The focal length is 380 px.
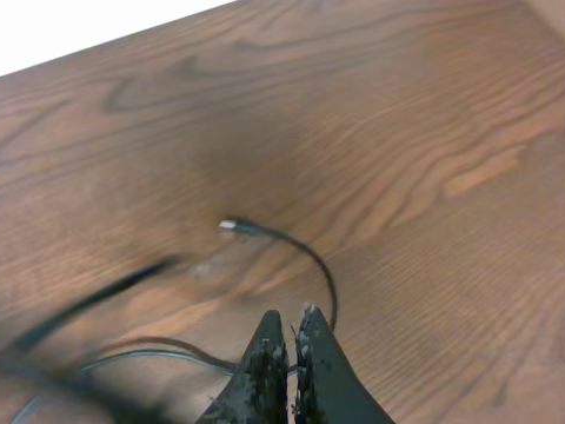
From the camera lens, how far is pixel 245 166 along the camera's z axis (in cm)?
40.3

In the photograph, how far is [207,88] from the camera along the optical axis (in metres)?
0.439

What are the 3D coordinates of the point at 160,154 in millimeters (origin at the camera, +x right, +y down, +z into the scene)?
(-129, -61, 405)

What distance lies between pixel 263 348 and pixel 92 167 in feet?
1.238

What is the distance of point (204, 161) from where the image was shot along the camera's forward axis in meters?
0.404

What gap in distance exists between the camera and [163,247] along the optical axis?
36.7cm

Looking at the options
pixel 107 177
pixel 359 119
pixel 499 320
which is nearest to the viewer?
pixel 499 320

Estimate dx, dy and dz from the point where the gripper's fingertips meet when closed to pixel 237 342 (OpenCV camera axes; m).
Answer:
(-0.040, 0.081, 0.243)

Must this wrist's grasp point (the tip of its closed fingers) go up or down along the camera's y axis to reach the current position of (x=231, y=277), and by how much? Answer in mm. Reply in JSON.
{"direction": "down", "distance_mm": 27}

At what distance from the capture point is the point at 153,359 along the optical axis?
13.00 inches

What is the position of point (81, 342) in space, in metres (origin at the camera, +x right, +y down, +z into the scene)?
(-0.175, 0.114, 0.333)

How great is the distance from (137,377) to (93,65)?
13.72 inches

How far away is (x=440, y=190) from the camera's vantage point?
15.83 inches

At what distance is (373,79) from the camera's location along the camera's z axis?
454mm

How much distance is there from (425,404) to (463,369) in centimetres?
4.7

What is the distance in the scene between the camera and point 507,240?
0.383m

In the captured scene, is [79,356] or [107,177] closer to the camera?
[79,356]

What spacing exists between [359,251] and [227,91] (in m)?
0.235

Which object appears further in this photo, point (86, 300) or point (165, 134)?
point (165, 134)

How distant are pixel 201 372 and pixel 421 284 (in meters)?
0.217

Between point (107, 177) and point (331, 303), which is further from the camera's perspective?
point (107, 177)

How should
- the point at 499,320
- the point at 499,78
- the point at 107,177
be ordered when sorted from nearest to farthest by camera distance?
the point at 499,320 → the point at 107,177 → the point at 499,78

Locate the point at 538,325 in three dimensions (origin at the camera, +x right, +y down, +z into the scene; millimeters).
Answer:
(239, 106, 352)

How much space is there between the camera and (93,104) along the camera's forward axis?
0.424 meters

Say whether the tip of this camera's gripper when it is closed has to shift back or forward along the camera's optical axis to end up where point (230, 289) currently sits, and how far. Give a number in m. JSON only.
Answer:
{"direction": "forward", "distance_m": 0.260}

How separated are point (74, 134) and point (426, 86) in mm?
404

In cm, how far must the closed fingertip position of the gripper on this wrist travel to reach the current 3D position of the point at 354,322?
27.0
